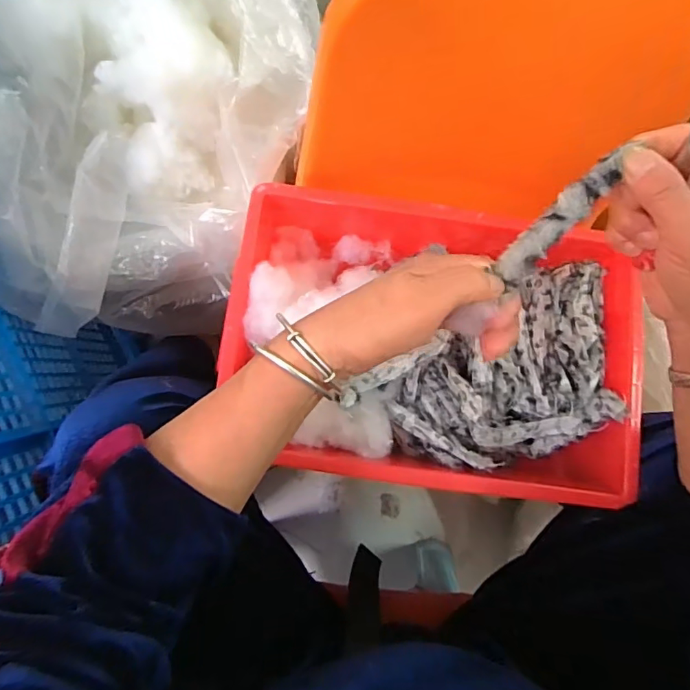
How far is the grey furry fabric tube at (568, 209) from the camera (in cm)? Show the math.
Edge pixels: (497, 276), (628, 146)
Real size ≈ 10.7 cm
Size in pixels = √((628 − 497)² + (276 − 146)²) = 185 px
Focal length ≈ 500 px
Distance = focal length × real size / size in pixels = 500 × 10.7 / 185 = 28.9 cm
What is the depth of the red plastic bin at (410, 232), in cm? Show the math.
Edge pixels: (225, 314), (644, 376)
Real size ≈ 39.8 cm
Size in pixels = √((644 − 225)² + (376 − 314)²) = 424 px
Distance = focal length × real size / size in pixels = 500 × 39.8 / 424 = 46.9 cm
